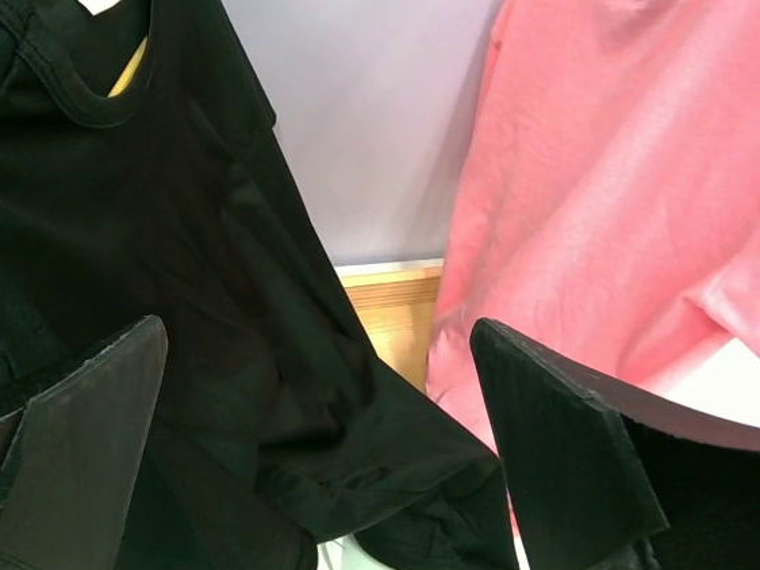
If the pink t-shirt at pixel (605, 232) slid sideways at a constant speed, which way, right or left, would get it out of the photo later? Left
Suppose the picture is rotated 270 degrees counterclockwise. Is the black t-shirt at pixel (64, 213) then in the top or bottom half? Top
